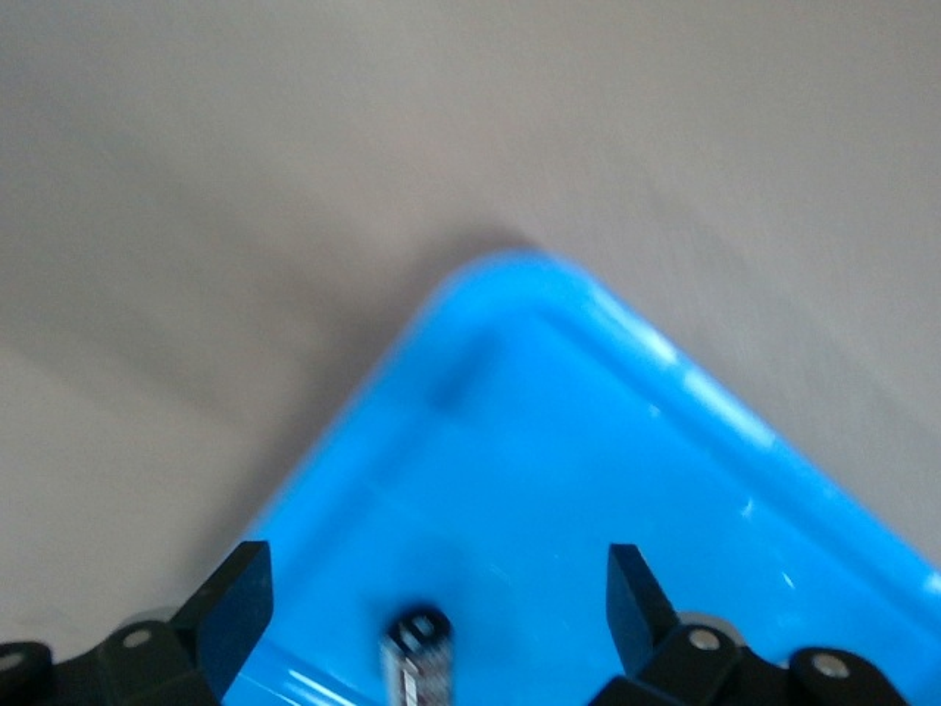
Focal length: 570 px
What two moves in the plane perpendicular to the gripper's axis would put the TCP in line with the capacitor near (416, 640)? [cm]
1.4 left; 6.0 down

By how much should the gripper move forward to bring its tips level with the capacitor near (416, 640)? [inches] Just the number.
2.5

